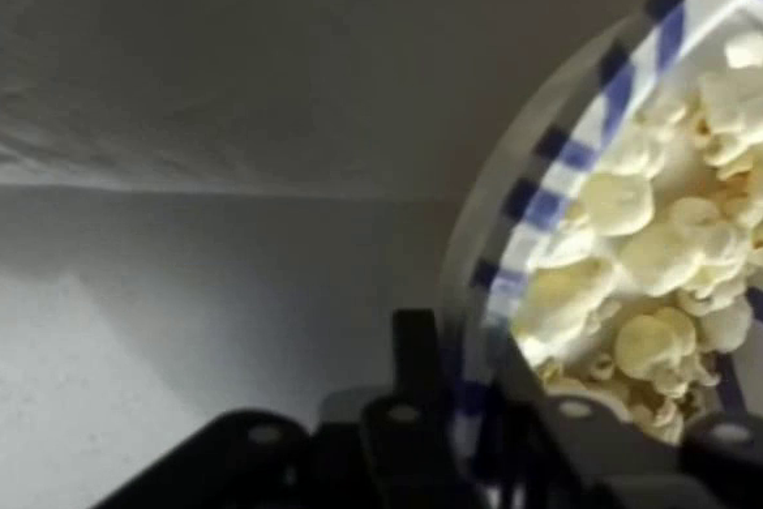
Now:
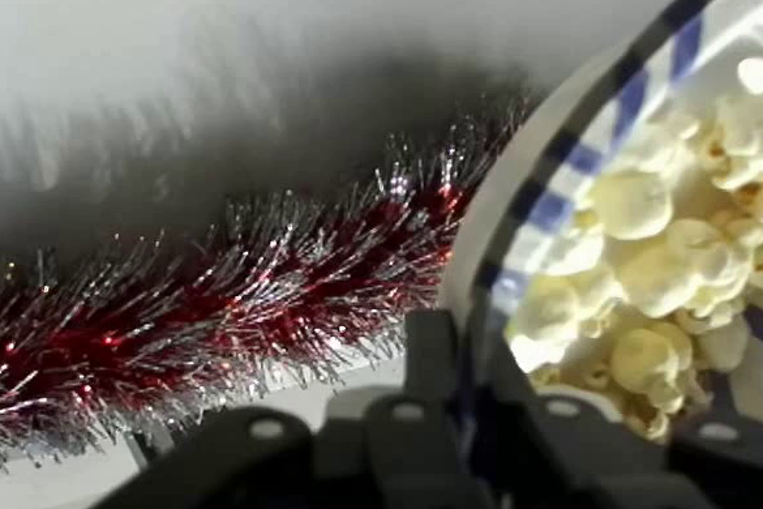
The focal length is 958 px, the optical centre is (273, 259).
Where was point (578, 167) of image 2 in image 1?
moved
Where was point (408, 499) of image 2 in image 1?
on the gripper
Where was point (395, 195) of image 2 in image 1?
out of view
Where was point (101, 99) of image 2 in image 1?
out of view
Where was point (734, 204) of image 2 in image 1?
moved
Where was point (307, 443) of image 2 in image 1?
on the gripper
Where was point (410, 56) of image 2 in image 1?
hidden
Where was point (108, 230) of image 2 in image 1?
out of view
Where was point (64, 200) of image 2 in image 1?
out of view
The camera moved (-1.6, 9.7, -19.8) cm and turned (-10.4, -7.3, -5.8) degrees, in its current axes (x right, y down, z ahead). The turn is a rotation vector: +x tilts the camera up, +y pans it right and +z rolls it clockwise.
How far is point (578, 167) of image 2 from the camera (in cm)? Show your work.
In image 1: it moved, so can't triangulate
Estimated depth ~ 13.4 cm
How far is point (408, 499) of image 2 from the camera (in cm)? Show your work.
In image 1: it moves with the camera, so can't triangulate
Estimated depth ~ 10.2 cm
